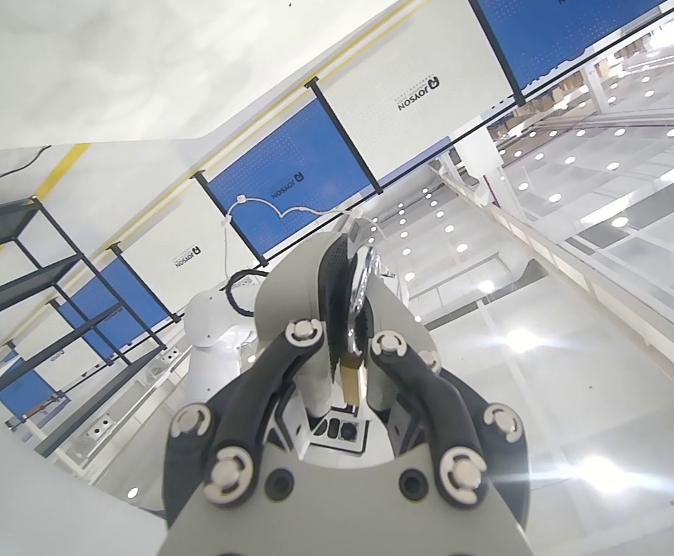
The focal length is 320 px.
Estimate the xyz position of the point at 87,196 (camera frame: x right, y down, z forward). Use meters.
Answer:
(-1.745, -0.567, 2.212)

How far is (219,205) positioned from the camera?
349.5 centimetres

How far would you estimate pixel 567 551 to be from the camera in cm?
549.4

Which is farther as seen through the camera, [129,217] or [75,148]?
[129,217]

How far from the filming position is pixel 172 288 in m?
4.244

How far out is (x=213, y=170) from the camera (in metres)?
3.309

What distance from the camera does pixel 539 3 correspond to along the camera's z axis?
2.218 metres

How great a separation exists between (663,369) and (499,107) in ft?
22.701

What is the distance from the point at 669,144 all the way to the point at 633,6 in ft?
26.224

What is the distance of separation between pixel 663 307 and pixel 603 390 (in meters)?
2.146

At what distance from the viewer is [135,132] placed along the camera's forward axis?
1.274ft

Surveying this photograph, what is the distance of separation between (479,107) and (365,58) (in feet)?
3.536

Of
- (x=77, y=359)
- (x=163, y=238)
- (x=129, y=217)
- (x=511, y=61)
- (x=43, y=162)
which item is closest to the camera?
(x=43, y=162)

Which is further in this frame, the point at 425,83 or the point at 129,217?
the point at 129,217

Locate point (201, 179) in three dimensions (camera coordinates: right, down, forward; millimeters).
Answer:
(-1430, -1041, 3353)

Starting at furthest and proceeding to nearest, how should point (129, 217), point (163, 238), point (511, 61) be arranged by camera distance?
point (163, 238) > point (129, 217) > point (511, 61)

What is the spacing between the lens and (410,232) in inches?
466.76

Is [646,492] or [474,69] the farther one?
[646,492]

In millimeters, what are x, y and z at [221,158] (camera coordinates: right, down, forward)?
(-1178, -1215, 3222)

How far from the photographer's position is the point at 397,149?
2.908 meters

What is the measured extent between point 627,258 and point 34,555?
9665 mm

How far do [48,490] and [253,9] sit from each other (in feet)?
1.817

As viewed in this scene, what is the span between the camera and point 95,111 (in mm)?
292
